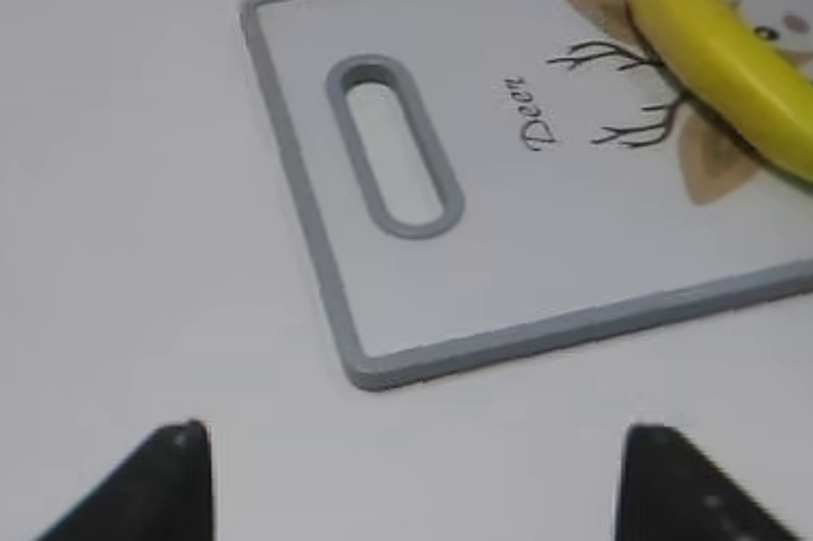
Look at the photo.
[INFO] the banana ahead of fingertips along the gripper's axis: 340 millimeters
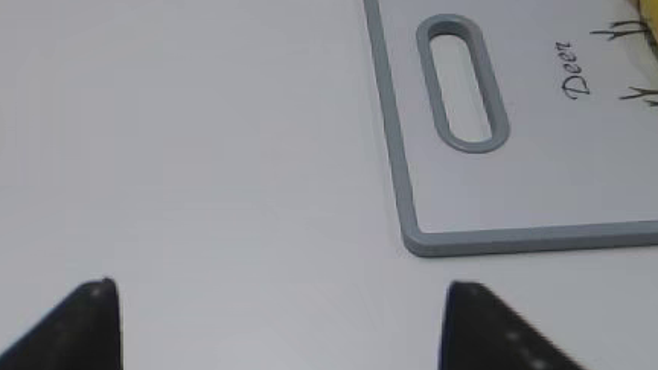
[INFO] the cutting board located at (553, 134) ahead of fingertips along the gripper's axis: 283 millimeters
